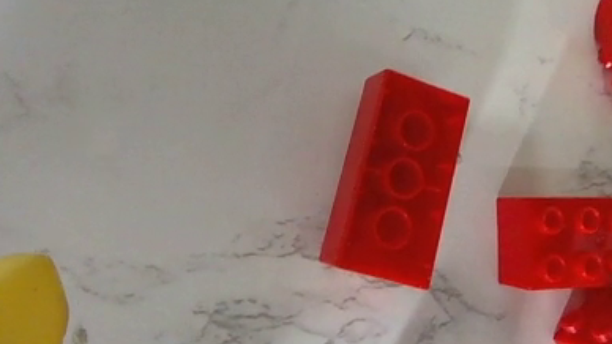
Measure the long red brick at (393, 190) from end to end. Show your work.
Real span: about 6.3 cm
Edge pixels: (373, 276), (419, 81)
Span in pixels = sqrt((419 - 373)^2 + (276 - 81)^2) = 200 px
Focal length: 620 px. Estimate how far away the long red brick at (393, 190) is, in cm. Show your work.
Depth = focal length * real span / span in pixels = 620 * 6.3 / 200 = 19.5 cm
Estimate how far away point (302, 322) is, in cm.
19.9
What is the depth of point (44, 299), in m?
0.091
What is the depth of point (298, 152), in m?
0.207
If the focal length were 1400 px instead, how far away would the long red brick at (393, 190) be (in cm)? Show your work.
Depth = focal length * real span / span in pixels = 1400 * 6.3 / 200 = 44.1 cm
